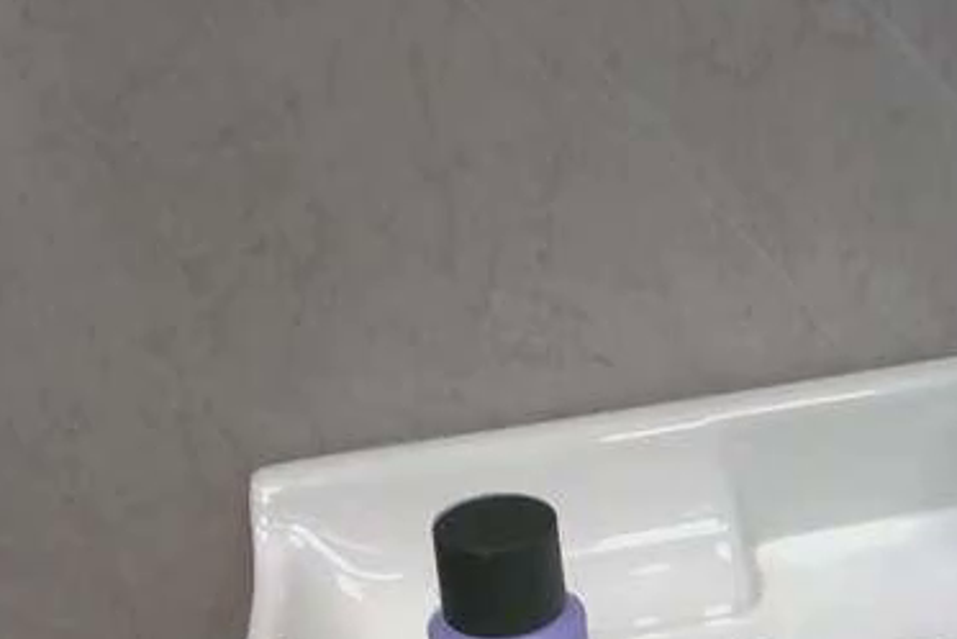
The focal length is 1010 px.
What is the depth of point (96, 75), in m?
0.40
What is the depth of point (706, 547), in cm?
44.2
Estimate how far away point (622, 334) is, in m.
0.46
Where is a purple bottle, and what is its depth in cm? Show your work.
Pixel: (506, 627)
Edges: (429, 634), (585, 623)
Apparent size = sqrt((585 - 429)^2 + (634 - 623)^2) = 156 px
True size: about 4.2 cm
Distance = focal length * true size / apparent size = 1010 * 4.2 / 156 = 27.2 cm
